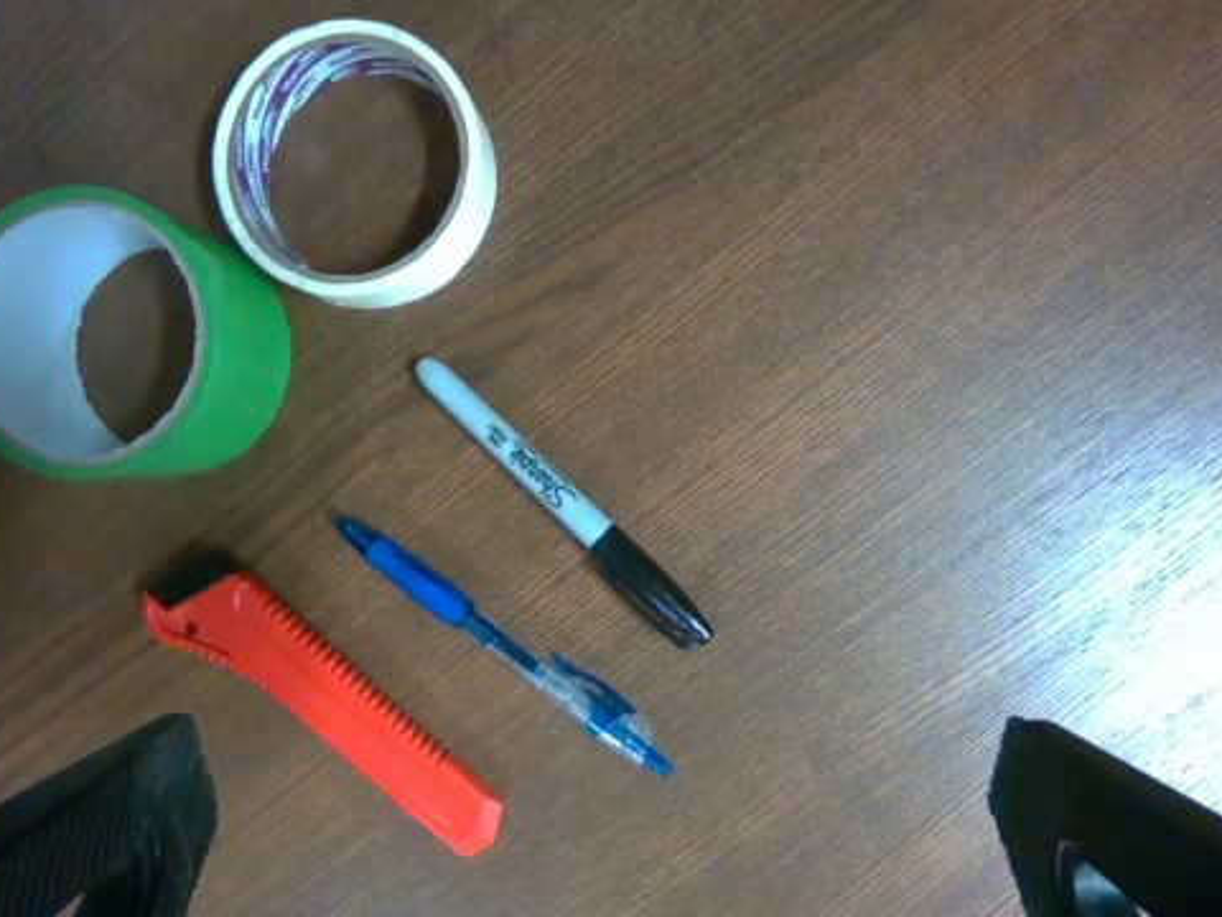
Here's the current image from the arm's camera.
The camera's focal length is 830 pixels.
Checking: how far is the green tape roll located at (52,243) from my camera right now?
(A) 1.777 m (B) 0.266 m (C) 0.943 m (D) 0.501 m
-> (B) 0.266 m
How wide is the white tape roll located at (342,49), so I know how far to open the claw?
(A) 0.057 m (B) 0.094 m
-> (B) 0.094 m
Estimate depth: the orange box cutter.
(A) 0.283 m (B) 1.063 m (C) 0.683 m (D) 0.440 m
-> (A) 0.283 m
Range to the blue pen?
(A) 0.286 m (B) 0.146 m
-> (A) 0.286 m
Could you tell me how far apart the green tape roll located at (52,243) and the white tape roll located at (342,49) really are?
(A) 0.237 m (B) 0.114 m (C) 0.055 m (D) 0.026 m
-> (B) 0.114 m
